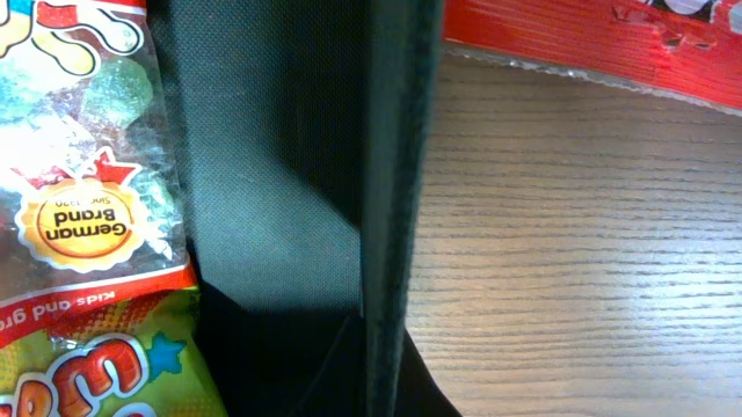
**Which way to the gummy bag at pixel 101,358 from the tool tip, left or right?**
left

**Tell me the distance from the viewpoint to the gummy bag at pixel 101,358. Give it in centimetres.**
9.7

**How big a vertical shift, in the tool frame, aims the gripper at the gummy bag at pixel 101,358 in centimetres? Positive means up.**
-0.5

